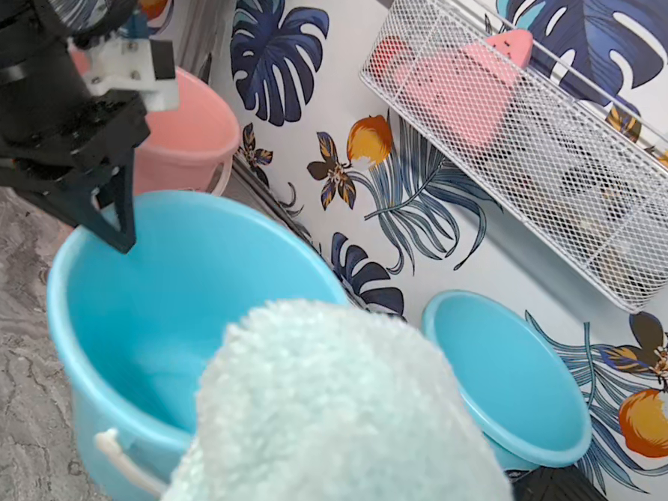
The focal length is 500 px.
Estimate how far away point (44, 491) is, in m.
0.446
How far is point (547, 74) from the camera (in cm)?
57.9
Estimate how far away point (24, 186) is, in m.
0.317
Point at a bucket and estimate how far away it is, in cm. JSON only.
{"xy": [523, 398], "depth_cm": 61.1}
